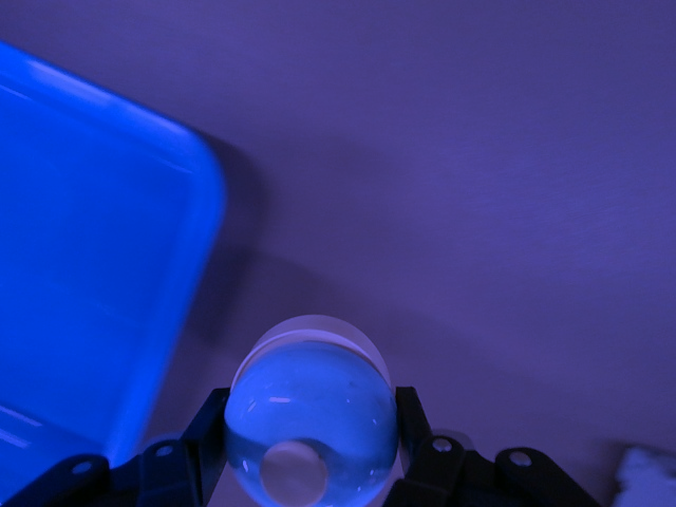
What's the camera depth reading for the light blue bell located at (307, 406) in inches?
Approximately 4.7 inches
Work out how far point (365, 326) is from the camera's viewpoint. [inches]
Approximately 9.2 inches
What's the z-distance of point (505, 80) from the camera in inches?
Approximately 7.9 inches
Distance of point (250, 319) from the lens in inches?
Approximately 9.4 inches
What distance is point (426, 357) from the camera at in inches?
Approximately 9.2 inches
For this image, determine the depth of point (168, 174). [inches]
Approximately 8.7 inches
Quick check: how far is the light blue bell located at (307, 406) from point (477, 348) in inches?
Approximately 5.5 inches
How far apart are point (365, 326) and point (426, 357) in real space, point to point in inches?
Approximately 1.5 inches
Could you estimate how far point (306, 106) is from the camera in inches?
Approximately 8.4 inches
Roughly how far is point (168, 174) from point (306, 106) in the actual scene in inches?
Approximately 3.3 inches
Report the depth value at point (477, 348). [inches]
Approximately 9.0 inches
